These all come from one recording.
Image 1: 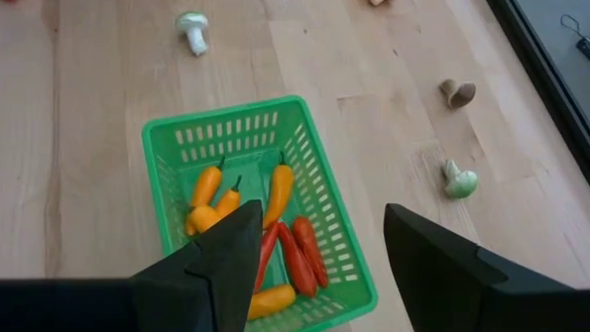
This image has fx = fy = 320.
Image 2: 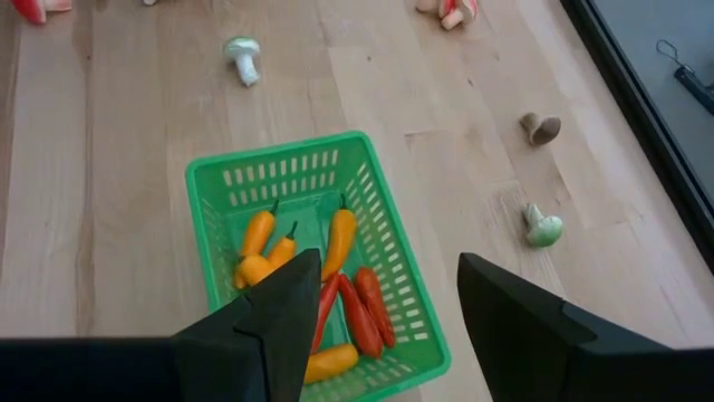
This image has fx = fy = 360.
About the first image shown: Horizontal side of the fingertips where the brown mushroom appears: right
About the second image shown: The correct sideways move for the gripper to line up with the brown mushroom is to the right.
